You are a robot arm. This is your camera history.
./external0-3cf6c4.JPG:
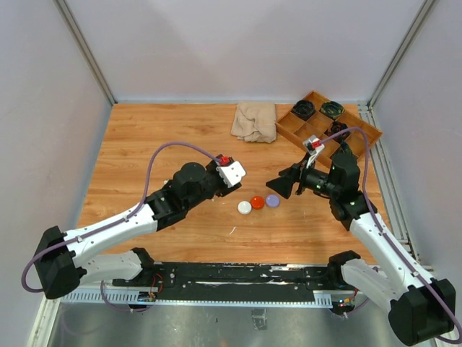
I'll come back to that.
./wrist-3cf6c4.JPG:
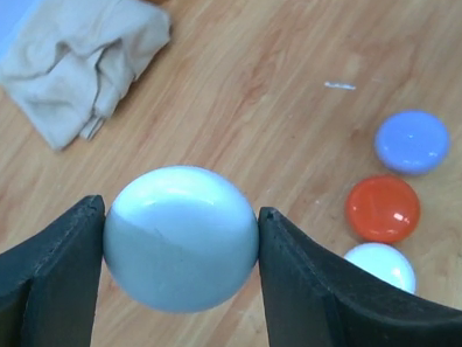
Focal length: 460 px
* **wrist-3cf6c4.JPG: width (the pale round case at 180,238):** 46 millimeters
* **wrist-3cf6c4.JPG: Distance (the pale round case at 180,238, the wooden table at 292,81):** 309 millimeters
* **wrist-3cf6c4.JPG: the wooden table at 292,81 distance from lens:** 411 millimeters
